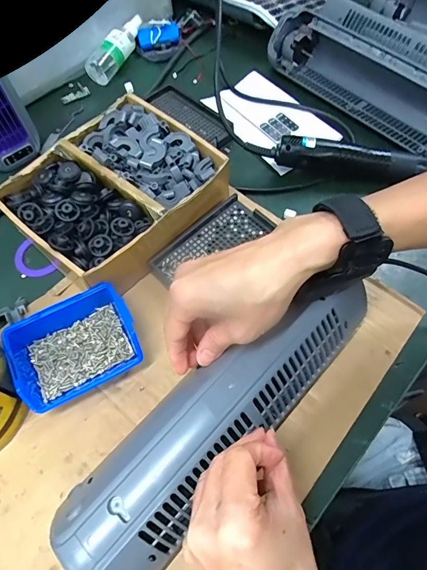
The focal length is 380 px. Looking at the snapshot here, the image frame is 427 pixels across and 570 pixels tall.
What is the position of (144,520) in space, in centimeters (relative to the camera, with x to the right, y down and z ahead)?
(-4.5, 15.4, 24.6)

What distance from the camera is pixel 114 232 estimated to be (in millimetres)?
382

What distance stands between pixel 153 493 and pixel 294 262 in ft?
0.585

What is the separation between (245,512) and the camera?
20.7cm

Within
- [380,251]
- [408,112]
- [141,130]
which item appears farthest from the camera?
[408,112]

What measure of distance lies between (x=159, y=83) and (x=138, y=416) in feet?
1.632

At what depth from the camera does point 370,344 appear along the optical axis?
0.374m

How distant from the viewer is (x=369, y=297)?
0.403 m

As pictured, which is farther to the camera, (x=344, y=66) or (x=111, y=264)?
(x=344, y=66)

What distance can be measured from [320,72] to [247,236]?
1.095 feet

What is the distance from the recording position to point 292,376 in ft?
1.001

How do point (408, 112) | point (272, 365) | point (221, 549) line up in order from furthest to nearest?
point (408, 112) → point (272, 365) → point (221, 549)

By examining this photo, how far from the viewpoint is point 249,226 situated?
1.408 ft

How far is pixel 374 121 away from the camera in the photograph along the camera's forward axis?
52.4 centimetres

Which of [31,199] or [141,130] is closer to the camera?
[31,199]

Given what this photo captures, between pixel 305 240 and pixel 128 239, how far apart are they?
0.644 feet

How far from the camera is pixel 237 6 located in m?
0.590

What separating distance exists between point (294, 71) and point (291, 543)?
1.960 ft

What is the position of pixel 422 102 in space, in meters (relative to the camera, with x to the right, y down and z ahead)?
(0.267, -0.234, 0.482)

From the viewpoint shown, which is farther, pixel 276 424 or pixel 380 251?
pixel 276 424

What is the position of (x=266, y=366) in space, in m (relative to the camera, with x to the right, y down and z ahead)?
(0.041, 0.062, 0.288)

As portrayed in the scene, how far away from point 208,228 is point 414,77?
322 mm

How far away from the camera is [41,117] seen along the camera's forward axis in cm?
56.6
